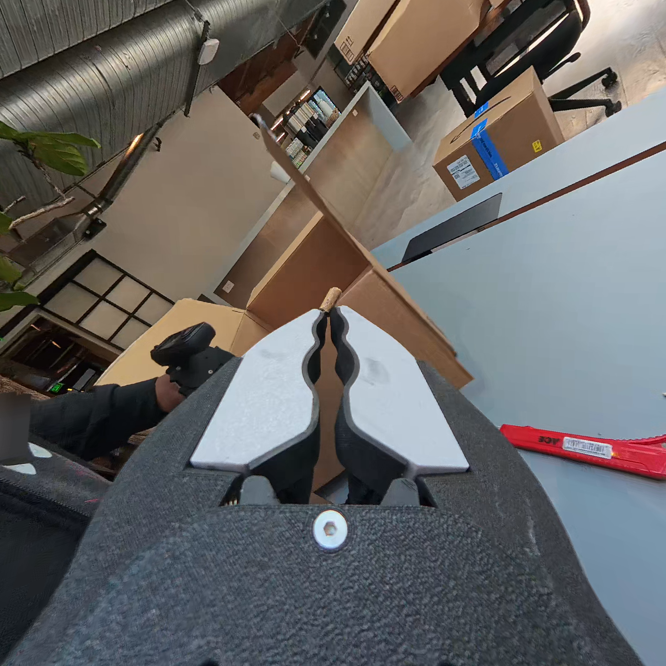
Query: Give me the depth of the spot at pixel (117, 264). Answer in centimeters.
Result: approx. 400.5 cm
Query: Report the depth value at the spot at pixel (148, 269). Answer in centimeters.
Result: approx. 422.1 cm
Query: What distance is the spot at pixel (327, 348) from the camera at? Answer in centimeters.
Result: approx. 33.4 cm
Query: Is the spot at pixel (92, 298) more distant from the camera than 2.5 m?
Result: yes
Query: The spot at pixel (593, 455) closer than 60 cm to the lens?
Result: yes
